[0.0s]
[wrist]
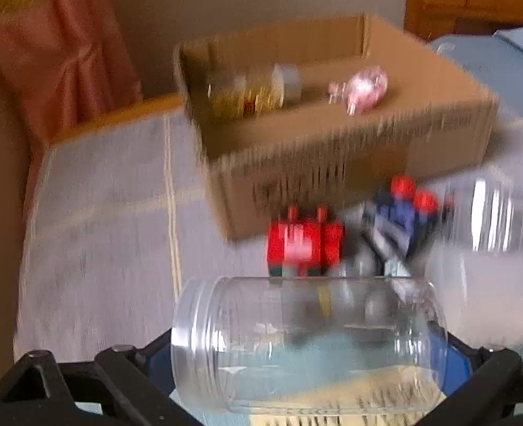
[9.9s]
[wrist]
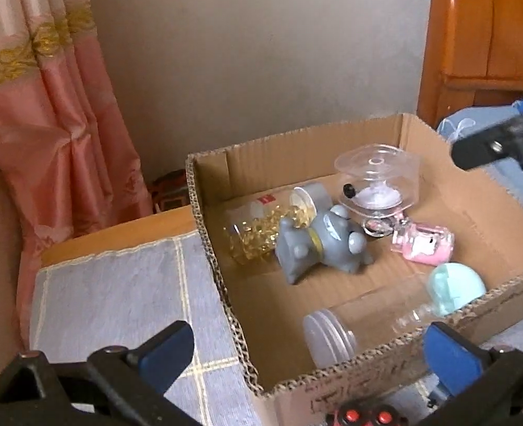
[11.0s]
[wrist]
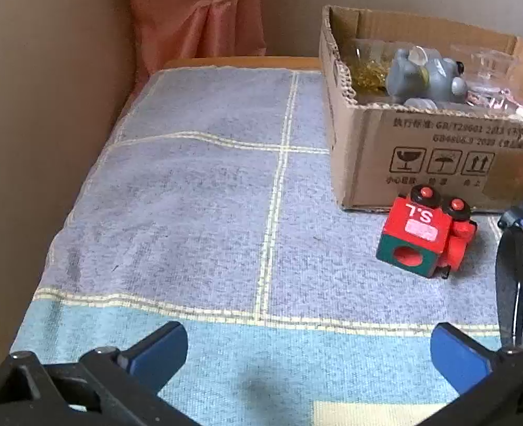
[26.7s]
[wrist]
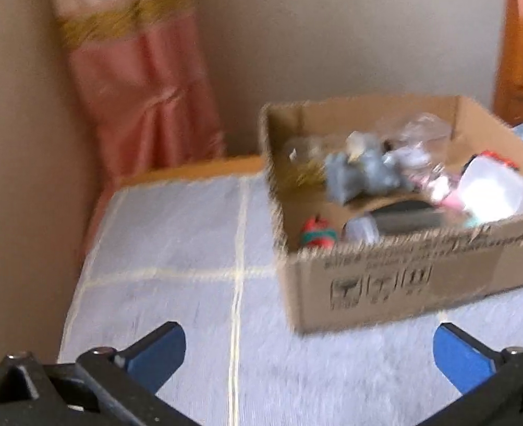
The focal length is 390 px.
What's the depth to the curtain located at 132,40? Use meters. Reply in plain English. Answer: That's 0.555 m.
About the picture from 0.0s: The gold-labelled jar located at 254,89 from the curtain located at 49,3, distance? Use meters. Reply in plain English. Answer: It comes to 0.420 m.
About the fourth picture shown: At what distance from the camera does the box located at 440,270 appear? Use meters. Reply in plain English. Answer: Roughly 0.234 m.
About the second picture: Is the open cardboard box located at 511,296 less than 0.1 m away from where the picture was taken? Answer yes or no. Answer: no
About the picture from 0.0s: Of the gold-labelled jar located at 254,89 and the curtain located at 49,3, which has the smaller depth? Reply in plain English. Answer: The gold-labelled jar.
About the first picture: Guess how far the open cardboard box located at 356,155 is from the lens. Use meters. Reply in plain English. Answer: The depth is 0.267 m.
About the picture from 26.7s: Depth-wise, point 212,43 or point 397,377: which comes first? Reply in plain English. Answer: The closer one is point 397,377.
